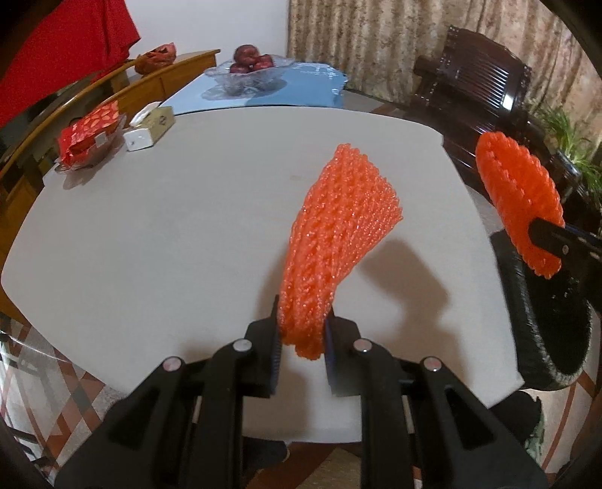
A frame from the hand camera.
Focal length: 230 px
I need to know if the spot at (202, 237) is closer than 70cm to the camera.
yep
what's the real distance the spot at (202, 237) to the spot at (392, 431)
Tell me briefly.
28.8cm
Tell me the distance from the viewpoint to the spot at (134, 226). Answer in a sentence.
The spot at (134, 226) sits about 29.0cm away.
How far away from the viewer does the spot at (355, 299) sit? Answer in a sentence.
That's 23.8cm.
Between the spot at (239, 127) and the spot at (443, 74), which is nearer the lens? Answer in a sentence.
The spot at (239, 127) is in front.
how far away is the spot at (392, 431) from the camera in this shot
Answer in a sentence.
It's roughly 4.0cm from the lens.
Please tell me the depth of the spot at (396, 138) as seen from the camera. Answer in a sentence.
The camera is 42.2cm from the spot at (396, 138).
